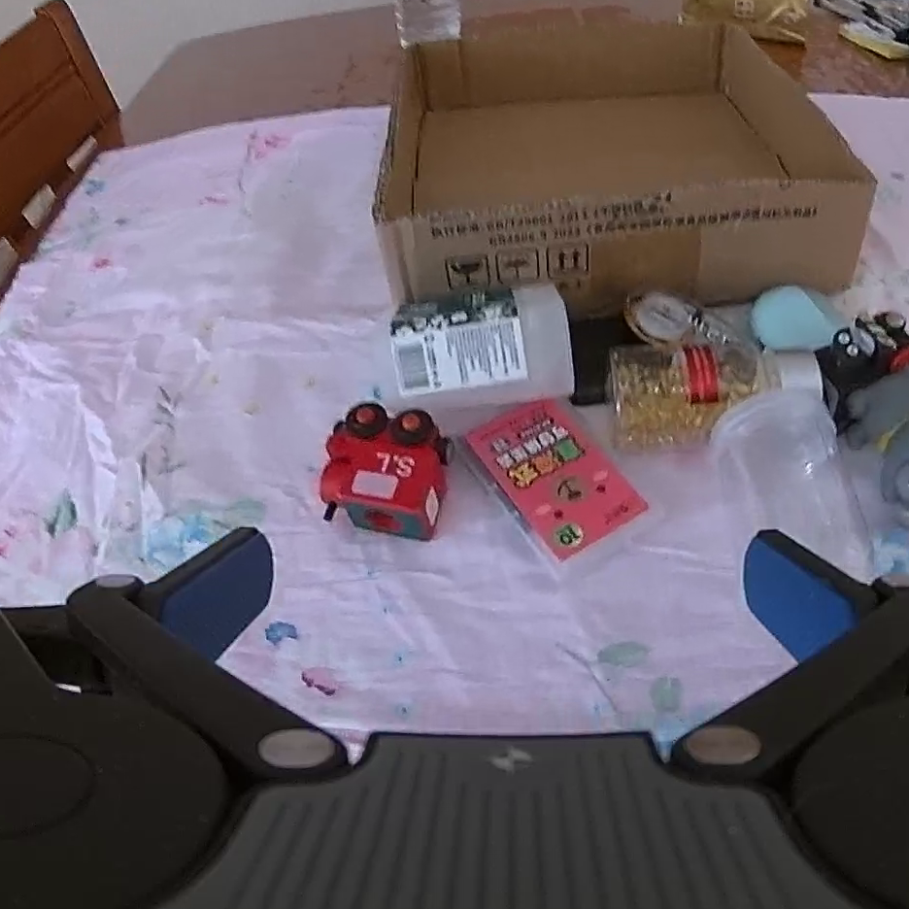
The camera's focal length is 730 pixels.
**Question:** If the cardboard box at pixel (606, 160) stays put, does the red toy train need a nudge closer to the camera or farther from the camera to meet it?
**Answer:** farther

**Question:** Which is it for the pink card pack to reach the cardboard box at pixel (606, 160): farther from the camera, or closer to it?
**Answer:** farther

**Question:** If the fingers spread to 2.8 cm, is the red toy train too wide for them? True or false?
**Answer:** true

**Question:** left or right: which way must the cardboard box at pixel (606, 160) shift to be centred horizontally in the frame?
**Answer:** left

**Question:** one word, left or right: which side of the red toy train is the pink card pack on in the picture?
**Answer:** right

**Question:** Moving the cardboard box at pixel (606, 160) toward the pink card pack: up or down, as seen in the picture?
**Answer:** down

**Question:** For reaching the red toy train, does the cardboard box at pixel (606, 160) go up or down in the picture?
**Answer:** down

